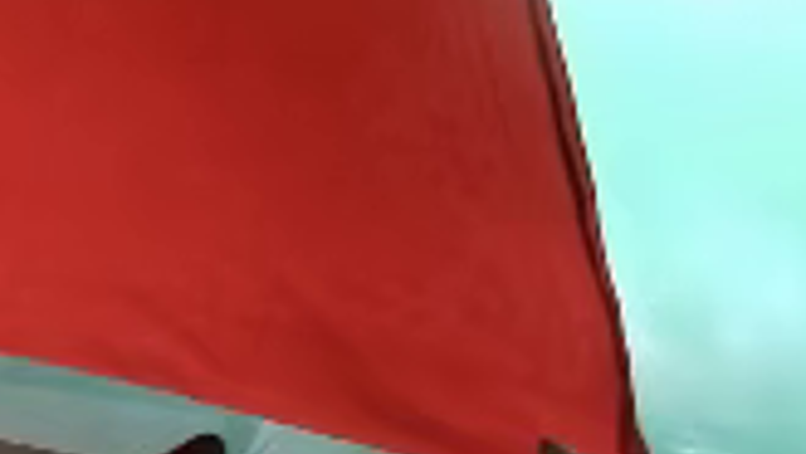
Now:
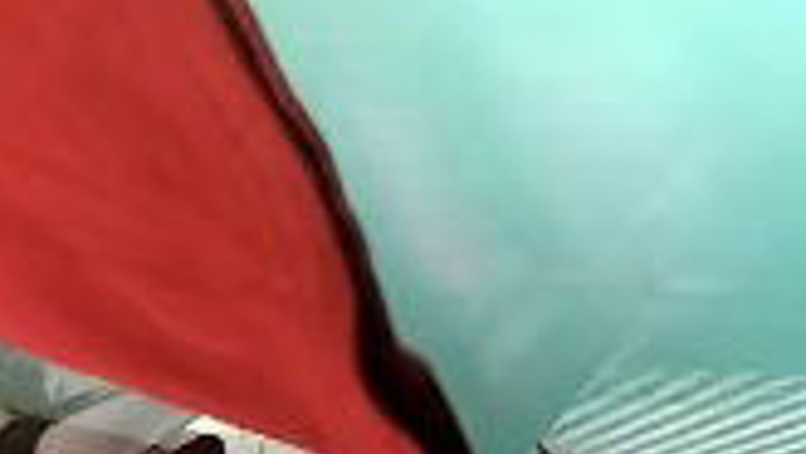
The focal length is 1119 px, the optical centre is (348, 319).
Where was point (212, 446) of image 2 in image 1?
on the gripper
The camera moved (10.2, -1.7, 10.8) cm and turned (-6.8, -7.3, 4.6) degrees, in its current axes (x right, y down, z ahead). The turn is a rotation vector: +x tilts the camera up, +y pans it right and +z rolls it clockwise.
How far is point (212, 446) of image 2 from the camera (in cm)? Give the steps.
Match in image 1: it moves with the camera, so can't triangulate
Depth ≈ 16.0 cm
